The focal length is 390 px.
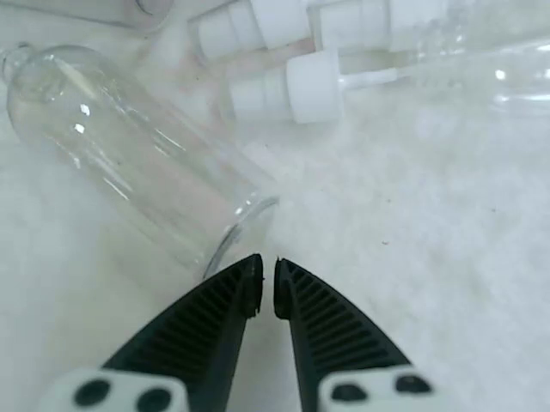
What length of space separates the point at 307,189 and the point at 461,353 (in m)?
0.075

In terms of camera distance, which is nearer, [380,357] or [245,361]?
[380,357]

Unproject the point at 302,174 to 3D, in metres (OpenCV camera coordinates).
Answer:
(0.007, -0.011, 0.140)

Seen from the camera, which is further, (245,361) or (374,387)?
(245,361)

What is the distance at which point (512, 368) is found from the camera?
12.5 centimetres

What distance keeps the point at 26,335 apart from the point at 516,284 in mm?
178

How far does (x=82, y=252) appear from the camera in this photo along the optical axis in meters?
0.147

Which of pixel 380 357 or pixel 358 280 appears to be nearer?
pixel 380 357

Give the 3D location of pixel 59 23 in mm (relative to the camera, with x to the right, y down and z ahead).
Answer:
(-89, -73, 155)

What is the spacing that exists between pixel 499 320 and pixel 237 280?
0.086 m

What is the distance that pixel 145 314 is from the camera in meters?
0.147

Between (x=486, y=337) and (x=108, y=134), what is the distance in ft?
0.502

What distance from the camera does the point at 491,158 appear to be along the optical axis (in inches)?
5.15

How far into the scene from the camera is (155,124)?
0.149m

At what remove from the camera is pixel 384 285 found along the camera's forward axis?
0.437ft

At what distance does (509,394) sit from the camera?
124 millimetres

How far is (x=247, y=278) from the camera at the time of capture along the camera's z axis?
0.119m

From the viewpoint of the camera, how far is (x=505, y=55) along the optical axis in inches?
5.07

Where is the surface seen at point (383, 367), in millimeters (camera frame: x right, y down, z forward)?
(22, 35, 84)

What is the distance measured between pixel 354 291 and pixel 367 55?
0.084 metres

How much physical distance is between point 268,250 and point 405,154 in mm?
59
